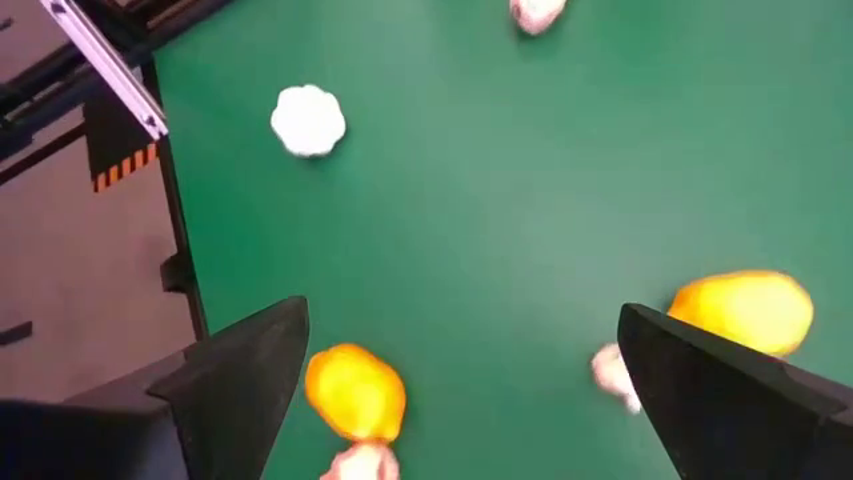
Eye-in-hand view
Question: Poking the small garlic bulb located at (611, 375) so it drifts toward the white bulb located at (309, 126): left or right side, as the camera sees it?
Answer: Right.

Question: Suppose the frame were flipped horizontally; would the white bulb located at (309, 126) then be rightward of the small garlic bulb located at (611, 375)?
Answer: Yes.

